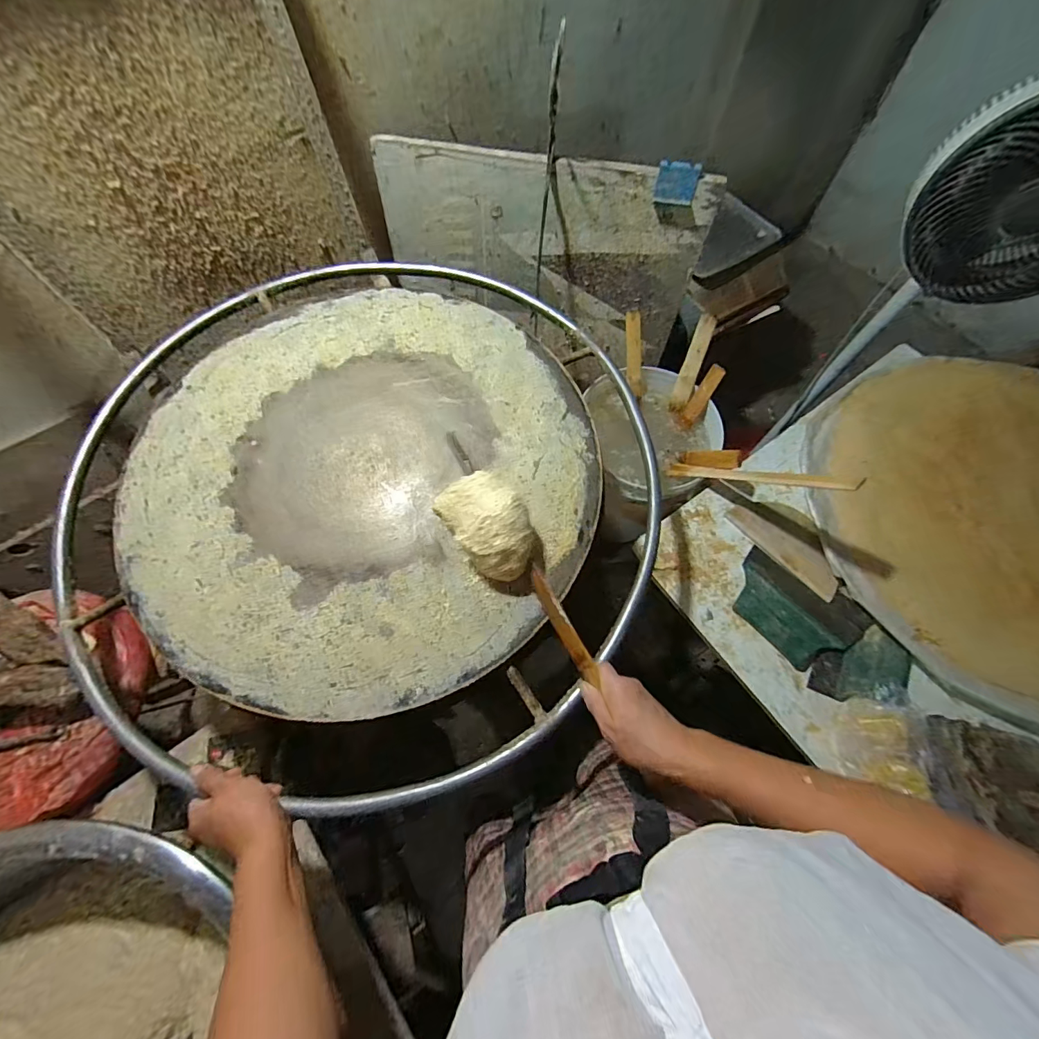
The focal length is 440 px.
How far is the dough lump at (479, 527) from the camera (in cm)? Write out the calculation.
Edge pixels: (460, 478), (527, 574)
Actual size ≈ 14.1 cm
Size in pixels = √((527 − 460)² + (574 − 478)²) = 117 px
Distance from the camera = focal length × actual size ÷ size in pixels = 440 × 14.1 ÷ 117 = 53.0 cm
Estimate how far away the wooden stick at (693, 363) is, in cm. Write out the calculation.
Edge pixels: (709, 315), (675, 412)
Actual size ≈ 20.5 cm
Size in pixels = √((709 − 675)² + (412 − 315)²) = 103 px
Distance from the camera = focal length × actual size ÷ size in pixels = 440 × 20.5 ÷ 103 = 87.6 cm
